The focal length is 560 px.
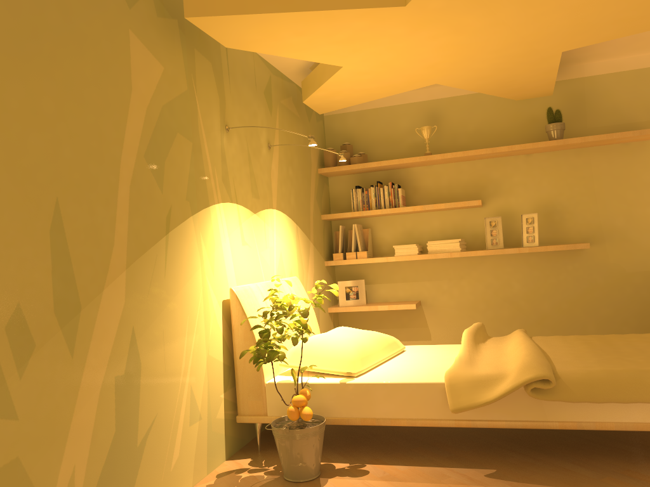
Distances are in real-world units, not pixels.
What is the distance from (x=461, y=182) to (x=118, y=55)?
319 centimetres

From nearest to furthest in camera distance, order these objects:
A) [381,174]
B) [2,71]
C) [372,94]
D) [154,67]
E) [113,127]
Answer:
[2,71]
[113,127]
[154,67]
[372,94]
[381,174]

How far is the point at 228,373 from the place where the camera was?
3019 millimetres

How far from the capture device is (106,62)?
88.3 inches

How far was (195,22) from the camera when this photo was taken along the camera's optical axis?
2.62 metres

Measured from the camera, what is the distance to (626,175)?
4.41m

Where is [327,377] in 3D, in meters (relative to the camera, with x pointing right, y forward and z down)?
(0.01, 2.96, 0.71)

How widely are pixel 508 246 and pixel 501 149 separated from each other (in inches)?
32.3

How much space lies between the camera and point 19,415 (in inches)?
67.8

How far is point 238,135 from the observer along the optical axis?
3.37m

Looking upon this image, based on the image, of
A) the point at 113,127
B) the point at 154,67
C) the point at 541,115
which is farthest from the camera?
the point at 541,115

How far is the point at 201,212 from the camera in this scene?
2876mm

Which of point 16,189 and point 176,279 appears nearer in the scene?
point 16,189

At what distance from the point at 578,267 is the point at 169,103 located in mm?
3440

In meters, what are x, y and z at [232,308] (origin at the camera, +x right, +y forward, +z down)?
(-0.49, 3.01, 0.35)

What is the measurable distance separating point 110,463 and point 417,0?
2.33 metres

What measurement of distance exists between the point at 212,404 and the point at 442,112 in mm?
3195

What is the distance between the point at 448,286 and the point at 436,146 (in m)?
1.21

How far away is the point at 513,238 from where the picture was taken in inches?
183

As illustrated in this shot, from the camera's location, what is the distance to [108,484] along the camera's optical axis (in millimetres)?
2075

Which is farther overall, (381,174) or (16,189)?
(381,174)

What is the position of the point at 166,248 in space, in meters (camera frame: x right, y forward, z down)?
(-0.72, 2.55, 0.02)

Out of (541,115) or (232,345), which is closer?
(232,345)
